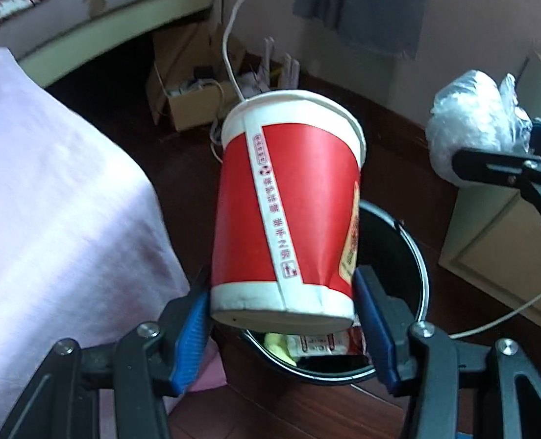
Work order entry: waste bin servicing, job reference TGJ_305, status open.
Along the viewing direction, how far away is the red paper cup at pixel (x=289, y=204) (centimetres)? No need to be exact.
9

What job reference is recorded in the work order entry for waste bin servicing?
The recorded job reference is TGJ_305.

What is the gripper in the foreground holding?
A red and white cup

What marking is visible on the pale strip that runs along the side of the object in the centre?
The strip bears a line of small red printed characters.

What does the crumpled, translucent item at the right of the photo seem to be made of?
Thin plastic

